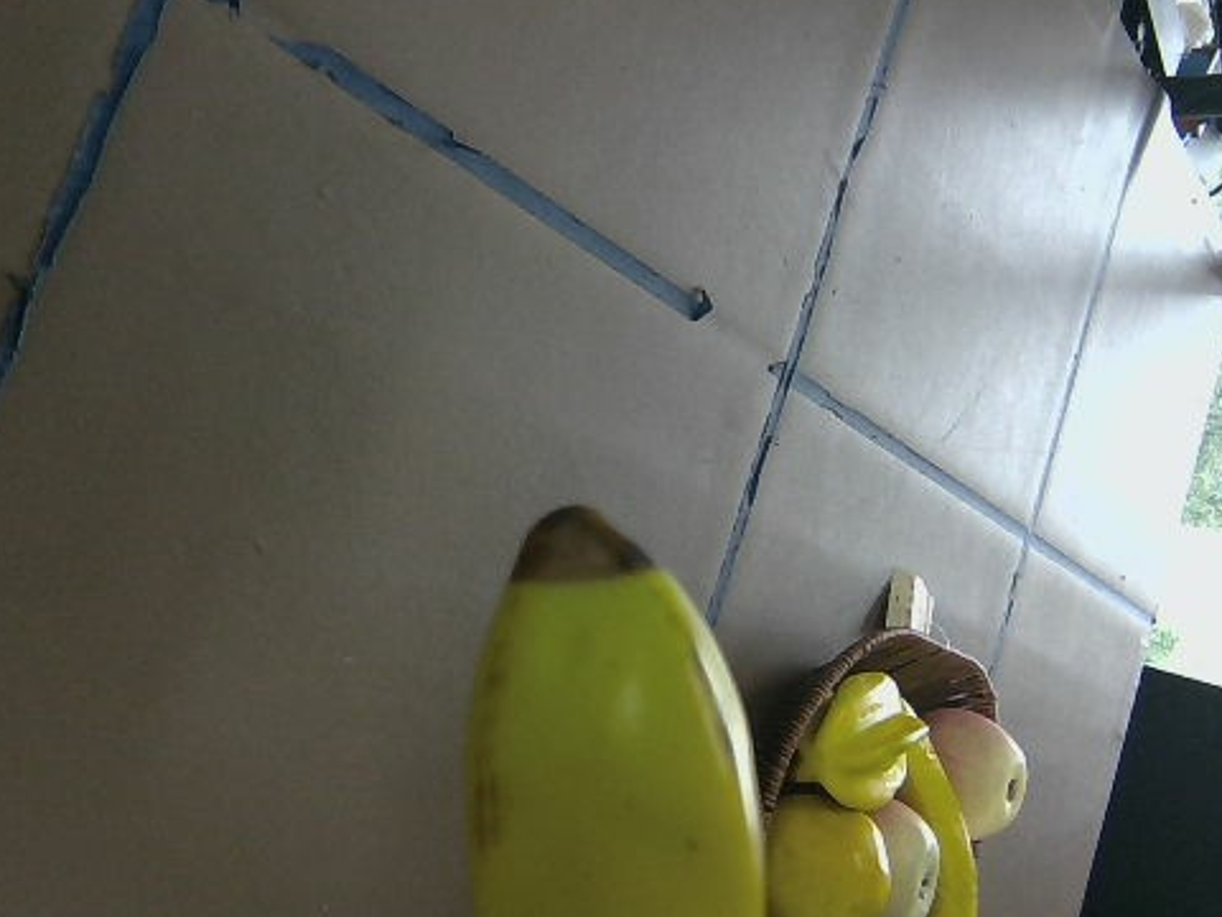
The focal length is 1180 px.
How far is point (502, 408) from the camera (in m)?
0.488
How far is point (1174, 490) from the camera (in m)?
1.201
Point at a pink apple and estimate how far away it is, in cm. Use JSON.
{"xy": [981, 760], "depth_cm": 74.7}
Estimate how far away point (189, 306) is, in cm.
37.9
